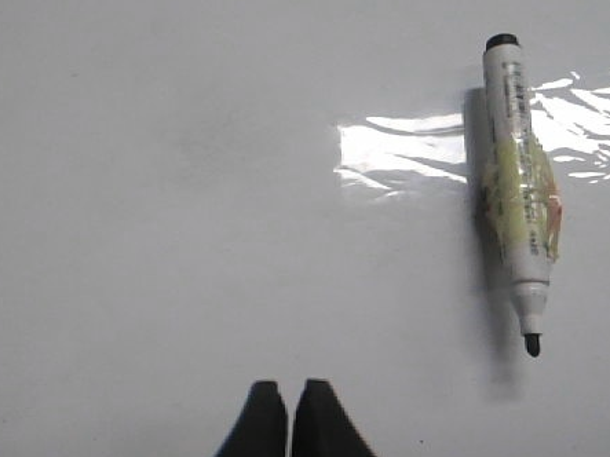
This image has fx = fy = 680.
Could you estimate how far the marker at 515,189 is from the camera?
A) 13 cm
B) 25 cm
B)
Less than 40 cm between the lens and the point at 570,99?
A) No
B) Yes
B)
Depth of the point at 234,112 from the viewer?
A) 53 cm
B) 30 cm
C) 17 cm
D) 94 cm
B)
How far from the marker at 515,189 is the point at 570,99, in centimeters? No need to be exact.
7 cm.
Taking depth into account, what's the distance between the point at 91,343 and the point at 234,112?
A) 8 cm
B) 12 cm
B)
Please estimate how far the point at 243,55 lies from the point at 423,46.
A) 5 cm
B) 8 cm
B)
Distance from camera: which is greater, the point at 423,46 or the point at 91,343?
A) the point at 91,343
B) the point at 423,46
B)
